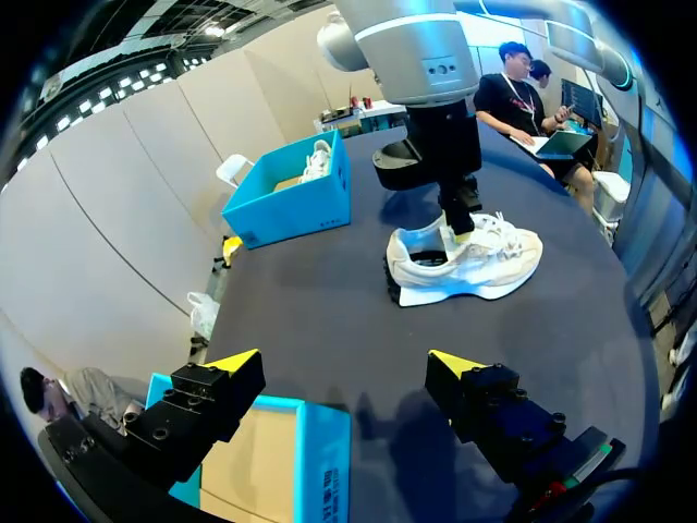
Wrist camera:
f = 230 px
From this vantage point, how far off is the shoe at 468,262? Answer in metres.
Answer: Estimated at 0.287 meters.
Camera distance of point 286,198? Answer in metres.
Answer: Close to 0.487 meters.
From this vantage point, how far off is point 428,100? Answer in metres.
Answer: 0.141 meters from the camera.
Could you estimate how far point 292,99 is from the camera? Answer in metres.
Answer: I'd say 2.010 meters.
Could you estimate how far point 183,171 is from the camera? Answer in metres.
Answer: Its depth is about 1.573 meters.
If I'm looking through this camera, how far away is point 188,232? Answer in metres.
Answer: 1.611 meters from the camera.
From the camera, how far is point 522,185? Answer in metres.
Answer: 0.459 meters.
